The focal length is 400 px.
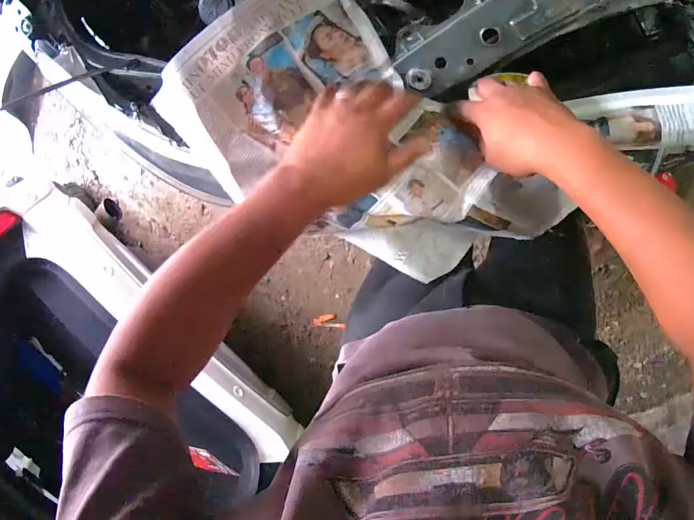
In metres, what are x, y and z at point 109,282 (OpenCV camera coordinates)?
(-0.765, 0.070, 1.113)

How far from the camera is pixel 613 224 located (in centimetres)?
27.5

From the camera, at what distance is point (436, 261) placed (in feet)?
1.979

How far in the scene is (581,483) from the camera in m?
0.172

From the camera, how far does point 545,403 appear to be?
228 millimetres

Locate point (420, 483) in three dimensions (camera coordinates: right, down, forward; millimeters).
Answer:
(33, 118, 186)

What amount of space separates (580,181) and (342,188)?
215 millimetres

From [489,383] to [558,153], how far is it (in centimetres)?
20.4

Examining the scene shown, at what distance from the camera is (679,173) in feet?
2.423

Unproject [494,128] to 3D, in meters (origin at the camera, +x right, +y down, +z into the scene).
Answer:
(0.140, -0.130, 0.357)

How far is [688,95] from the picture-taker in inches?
12.40

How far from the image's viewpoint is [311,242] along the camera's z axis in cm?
171.0

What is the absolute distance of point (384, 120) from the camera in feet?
1.283

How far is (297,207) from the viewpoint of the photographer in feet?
1.182
